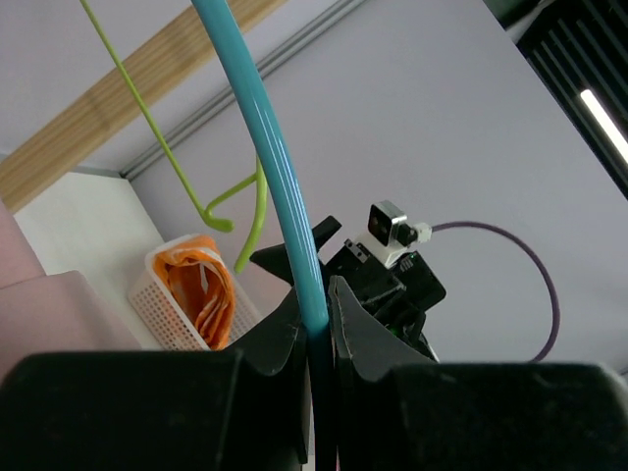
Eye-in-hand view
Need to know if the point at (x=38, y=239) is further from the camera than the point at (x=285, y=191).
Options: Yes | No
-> Yes
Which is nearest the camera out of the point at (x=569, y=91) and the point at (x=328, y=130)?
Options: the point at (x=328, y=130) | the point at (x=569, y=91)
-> the point at (x=328, y=130)
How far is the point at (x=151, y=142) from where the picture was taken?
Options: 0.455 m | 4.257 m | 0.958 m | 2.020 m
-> 0.958 m
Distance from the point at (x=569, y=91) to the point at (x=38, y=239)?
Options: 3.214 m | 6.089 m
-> 3.214 m
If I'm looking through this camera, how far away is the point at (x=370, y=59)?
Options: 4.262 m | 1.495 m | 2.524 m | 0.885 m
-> 0.885 m
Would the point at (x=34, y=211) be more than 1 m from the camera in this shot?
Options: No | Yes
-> No
